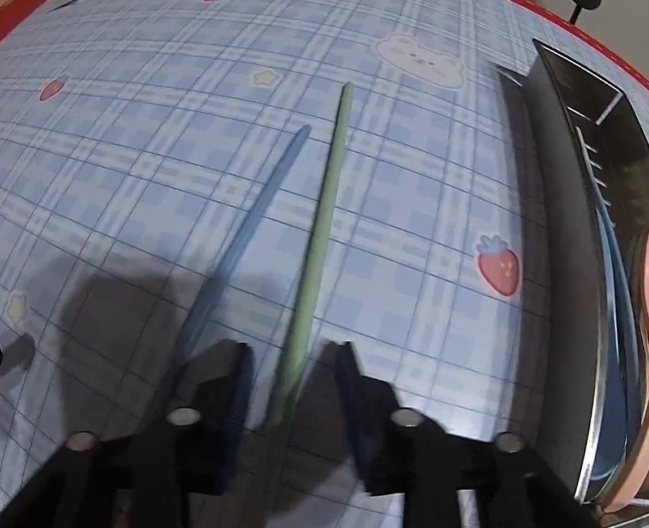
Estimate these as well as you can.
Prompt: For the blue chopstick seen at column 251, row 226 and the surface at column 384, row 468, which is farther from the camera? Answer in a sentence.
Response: Ranking the blue chopstick seen at column 251, row 226 and the surface at column 384, row 468 by depth, the farther comes out as the blue chopstick seen at column 251, row 226.

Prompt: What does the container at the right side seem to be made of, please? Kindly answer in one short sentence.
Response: It seems to be made of shiny metal.

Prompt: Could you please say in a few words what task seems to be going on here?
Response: Picking up a chopstick-like stick

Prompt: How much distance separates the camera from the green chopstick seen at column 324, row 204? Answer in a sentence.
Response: The green chopstick seen at column 324, row 204 appears at a camera distance of 15.6cm.

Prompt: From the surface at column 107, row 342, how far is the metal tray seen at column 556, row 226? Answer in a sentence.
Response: The actual distance between the surface at column 107, row 342 and the metal tray seen at column 556, row 226 is close to 22.7cm.

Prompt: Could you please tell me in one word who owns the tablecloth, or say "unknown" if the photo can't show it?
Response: Unknown

